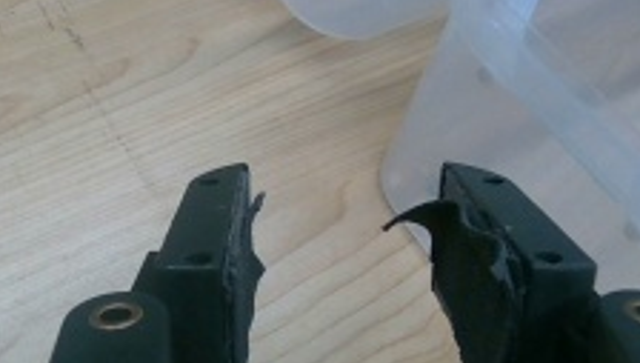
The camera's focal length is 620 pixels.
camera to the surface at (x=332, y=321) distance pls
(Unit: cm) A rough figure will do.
Roughly 22 centimetres.
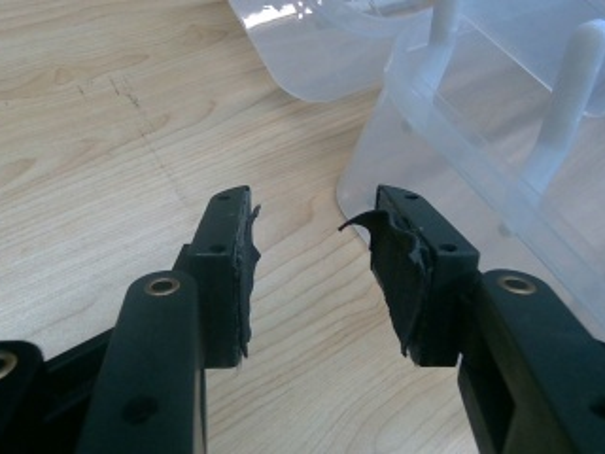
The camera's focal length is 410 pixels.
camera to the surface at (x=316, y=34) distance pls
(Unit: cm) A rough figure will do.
Roughly 34 centimetres.
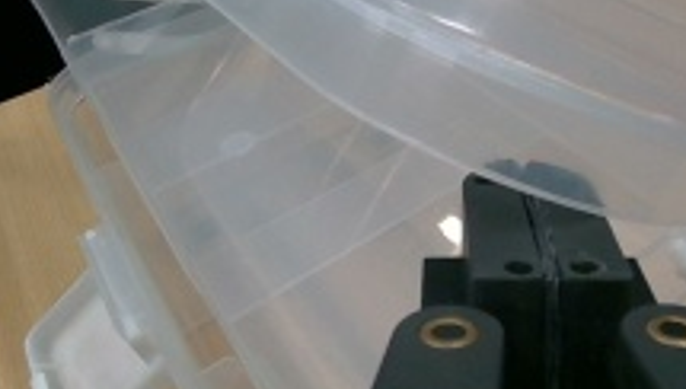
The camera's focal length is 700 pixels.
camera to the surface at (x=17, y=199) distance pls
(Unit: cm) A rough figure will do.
Roughly 48 centimetres.
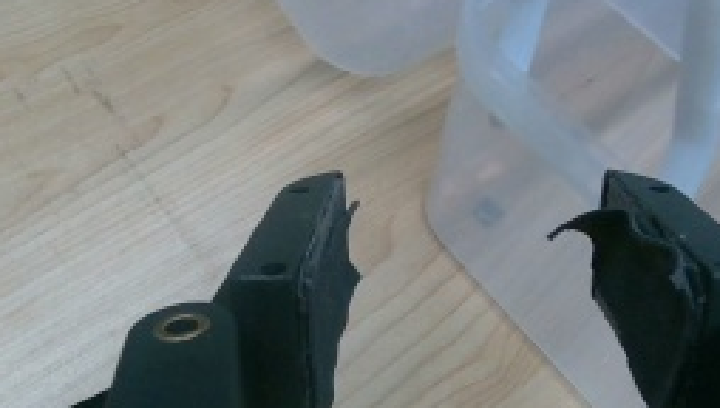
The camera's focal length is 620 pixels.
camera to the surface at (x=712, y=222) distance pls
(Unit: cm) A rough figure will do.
Roughly 9 centimetres.
